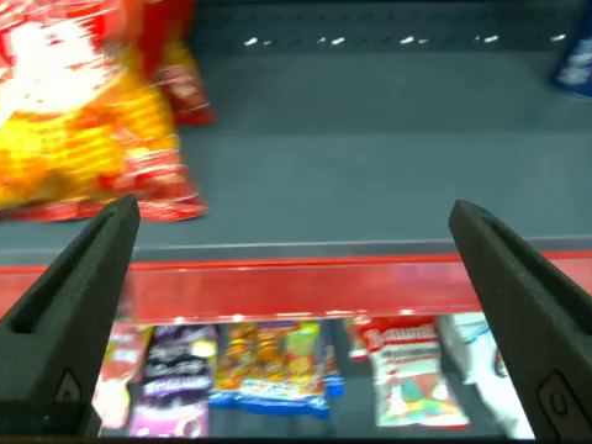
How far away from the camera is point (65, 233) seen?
23.9 cm

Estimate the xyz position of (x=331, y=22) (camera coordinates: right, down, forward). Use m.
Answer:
(0.036, -0.211, 0.438)

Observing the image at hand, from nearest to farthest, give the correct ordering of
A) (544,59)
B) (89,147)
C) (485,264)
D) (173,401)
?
(485,264), (89,147), (544,59), (173,401)

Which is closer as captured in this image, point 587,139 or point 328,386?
point 587,139

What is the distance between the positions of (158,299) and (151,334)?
0.426m

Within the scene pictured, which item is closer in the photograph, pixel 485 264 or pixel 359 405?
pixel 485 264

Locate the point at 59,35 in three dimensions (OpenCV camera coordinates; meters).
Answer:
(-0.133, -0.105, 0.220)

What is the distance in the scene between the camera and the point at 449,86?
40.7 cm

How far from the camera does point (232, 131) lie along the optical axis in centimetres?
33.3

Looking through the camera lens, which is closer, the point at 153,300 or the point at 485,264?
the point at 485,264

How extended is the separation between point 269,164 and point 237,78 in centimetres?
14.9

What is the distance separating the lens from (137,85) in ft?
0.784

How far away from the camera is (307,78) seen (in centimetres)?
40.9

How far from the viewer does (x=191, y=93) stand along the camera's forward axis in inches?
13.07

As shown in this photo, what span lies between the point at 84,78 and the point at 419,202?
0.216m

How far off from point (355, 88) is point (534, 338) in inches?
13.29

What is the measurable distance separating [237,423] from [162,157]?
422 millimetres

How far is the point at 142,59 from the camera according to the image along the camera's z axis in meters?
0.252

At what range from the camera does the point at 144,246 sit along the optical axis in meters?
0.234

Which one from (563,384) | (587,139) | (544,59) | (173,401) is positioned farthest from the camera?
(173,401)

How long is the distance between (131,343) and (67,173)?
17.34 inches

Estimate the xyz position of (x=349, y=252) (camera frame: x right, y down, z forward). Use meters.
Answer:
(0.031, 0.018, 0.241)

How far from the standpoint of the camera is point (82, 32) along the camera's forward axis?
22.1 cm
